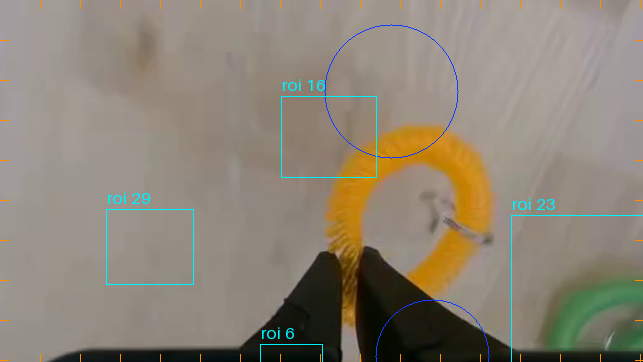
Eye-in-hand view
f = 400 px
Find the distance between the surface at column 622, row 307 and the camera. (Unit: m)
0.176 metres

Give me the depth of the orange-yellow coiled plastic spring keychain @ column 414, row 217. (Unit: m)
0.168 metres

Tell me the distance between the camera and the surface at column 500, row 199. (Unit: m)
0.169 metres

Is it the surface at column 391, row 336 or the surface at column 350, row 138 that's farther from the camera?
the surface at column 350, row 138

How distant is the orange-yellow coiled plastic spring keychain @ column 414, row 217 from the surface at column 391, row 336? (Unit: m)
0.104 metres

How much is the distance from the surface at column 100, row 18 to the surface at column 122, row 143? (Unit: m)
0.047 metres

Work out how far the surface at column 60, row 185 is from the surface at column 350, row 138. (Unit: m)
0.119 metres

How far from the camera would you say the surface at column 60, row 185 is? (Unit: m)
0.158 metres

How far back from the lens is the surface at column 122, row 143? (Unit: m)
0.157 metres

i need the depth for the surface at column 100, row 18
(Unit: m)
0.149 metres

